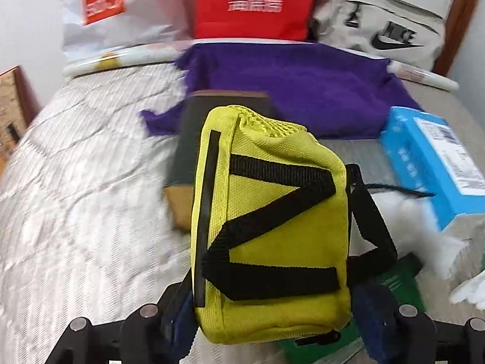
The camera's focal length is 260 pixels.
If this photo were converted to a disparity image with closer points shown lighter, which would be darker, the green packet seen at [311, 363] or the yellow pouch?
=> The green packet.
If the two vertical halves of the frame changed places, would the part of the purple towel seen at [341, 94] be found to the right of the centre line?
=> No.
